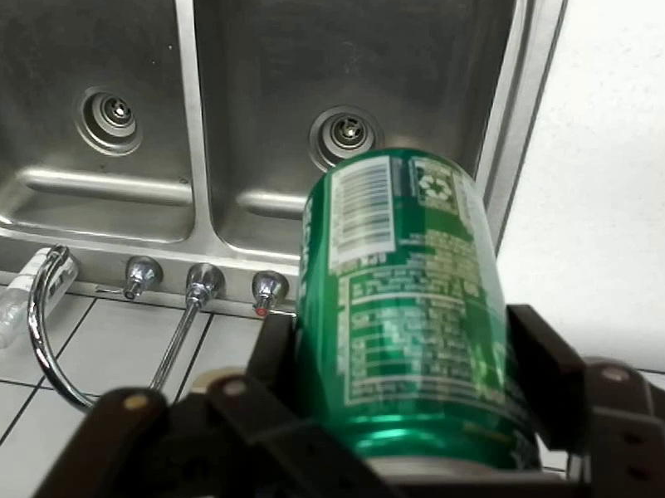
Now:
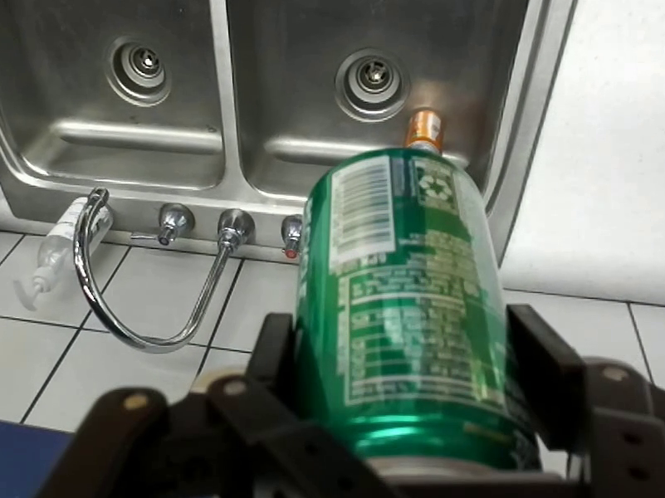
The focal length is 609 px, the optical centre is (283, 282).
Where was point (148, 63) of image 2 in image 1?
[119, 113]
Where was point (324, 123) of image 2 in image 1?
[297, 177]
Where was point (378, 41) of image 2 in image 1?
[352, 98]
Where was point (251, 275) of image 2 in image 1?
[221, 330]
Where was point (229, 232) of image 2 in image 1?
[198, 288]
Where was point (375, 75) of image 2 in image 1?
[349, 131]
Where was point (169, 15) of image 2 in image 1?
[141, 67]
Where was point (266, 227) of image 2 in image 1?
[237, 282]
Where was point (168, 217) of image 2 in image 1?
[134, 270]
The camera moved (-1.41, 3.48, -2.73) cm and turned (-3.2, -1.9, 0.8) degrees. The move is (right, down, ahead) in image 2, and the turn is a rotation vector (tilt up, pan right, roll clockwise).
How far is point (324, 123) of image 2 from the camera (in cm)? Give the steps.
Same point in image 1: (297, 177)
Lens distortion: small
With the camera's turn undone = (297, 177) rotated by (3.2, 1.9, -0.8) degrees = (316, 141)
Shift in y = 141 - 123 = 18 px
Pixels from centre = 141 - 282 = -141 px
Depth = (focal length × move down - pixels from centre × move ahead) / shift = (609 × 3.48 - (-141) × (-2.73)) / 18 = (2119.32 - 384.93) / 18 = 1734.39 / 18 = 96.4 cm
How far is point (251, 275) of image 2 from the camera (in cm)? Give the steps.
Same point in image 1: (221, 330)
Lens distortion: small
With the camera's turn undone = (221, 330) rotated by (3.2, 1.9, -0.8) degrees = (242, 297)
Shift in y = 297 - 275 = 22 px
Pixels from centre = 297 - 282 = 15 px
Depth = (focal length × move down - pixels from centre × move ahead) / shift = (609 × 3.48 - 15 × (-2.73)) / 22 = (2119.32 - (-40.95)) / 22 = 2160.27 / 22 = 98.2 cm
